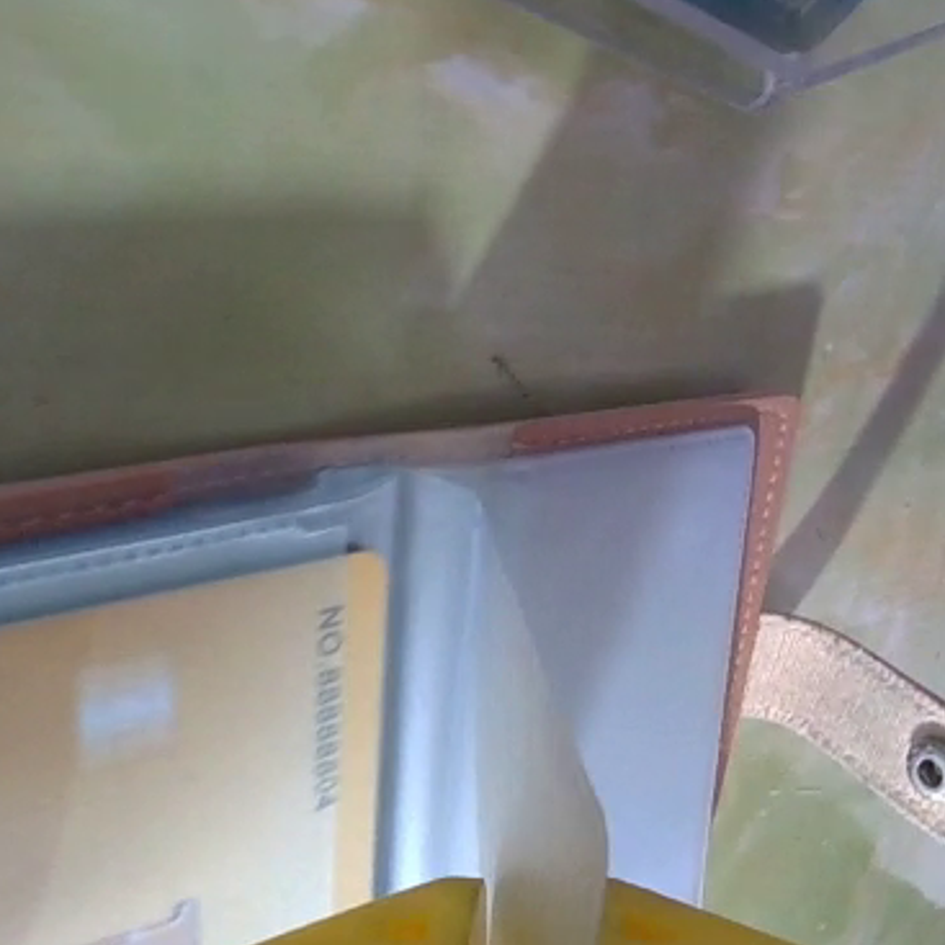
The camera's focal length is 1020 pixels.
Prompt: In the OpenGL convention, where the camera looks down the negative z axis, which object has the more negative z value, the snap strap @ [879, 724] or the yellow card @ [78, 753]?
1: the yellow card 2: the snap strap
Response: 2

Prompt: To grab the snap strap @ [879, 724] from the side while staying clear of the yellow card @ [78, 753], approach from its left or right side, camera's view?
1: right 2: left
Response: 1

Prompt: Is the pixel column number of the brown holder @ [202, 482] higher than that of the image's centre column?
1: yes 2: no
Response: 2

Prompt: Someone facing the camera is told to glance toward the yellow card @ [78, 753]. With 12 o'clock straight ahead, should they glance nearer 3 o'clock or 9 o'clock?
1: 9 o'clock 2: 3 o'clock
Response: 2

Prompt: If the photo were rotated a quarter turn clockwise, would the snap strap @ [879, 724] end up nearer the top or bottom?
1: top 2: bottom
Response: 2

